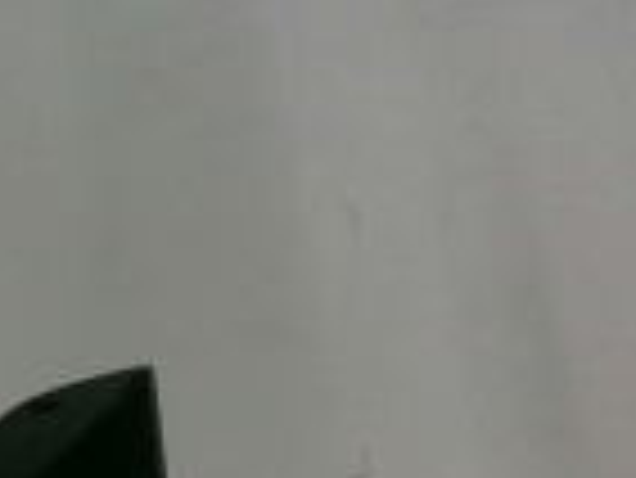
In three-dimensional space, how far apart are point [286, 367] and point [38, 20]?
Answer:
0.109 m.
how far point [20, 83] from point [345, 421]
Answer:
0.119 m.
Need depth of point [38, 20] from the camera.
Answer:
0.274 m.
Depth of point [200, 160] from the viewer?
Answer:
0.261 m.
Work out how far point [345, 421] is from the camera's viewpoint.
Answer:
0.246 m.
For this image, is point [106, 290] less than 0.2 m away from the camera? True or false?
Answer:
False.
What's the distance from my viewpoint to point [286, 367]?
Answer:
0.251 m.
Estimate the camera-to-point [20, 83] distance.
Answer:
0.272 m.
